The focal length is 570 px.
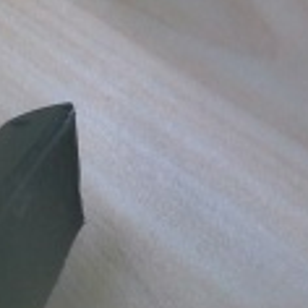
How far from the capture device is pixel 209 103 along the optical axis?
0.127 m

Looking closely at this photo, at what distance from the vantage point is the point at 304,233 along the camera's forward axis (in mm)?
111

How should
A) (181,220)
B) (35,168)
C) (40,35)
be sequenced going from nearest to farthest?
(35,168), (181,220), (40,35)

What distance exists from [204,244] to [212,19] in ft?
0.184

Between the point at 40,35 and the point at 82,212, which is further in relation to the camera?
the point at 40,35

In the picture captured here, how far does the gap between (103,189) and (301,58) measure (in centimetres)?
5.4

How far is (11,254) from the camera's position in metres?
0.073

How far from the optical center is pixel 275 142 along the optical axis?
0.120 m

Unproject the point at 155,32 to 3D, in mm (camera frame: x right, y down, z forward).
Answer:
(1, -30, 138)

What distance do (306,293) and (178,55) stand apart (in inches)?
2.40

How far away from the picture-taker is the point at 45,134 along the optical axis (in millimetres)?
86

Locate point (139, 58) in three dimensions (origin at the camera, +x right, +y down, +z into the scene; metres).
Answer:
(-0.003, -0.023, 0.135)

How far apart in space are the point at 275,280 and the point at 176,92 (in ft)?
0.155

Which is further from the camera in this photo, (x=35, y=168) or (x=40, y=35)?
(x=40, y=35)

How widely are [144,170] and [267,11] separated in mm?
50

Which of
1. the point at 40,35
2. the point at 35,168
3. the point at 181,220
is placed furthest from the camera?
the point at 40,35

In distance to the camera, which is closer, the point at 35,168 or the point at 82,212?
the point at 35,168

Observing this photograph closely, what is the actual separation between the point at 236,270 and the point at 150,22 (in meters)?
0.064

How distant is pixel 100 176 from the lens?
124 millimetres

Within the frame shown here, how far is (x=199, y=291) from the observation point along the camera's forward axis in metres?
0.110

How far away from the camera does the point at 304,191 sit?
11.5 centimetres

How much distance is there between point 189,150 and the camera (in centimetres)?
12.3

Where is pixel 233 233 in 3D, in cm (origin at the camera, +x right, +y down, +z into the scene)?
(1.6, 1.6, 11.4)
